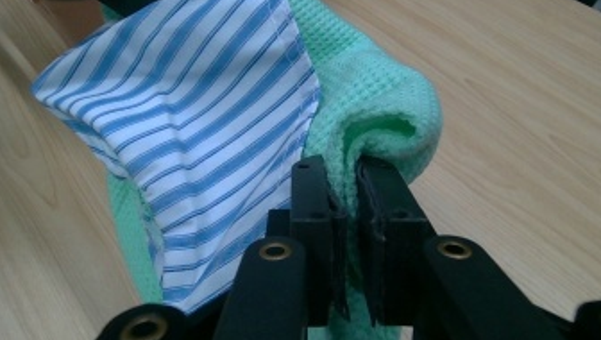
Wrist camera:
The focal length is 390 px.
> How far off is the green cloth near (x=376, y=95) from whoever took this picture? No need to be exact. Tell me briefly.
Around 10 centimeters.
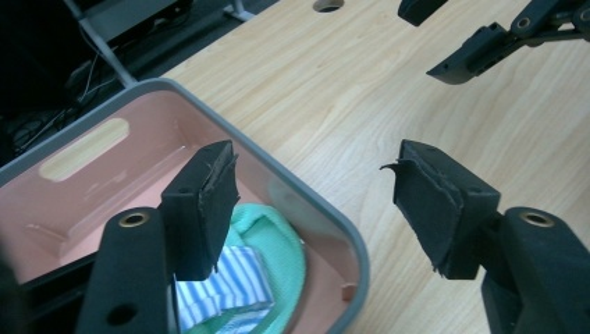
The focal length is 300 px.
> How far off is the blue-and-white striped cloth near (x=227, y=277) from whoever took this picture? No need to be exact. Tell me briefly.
Around 22 centimeters.
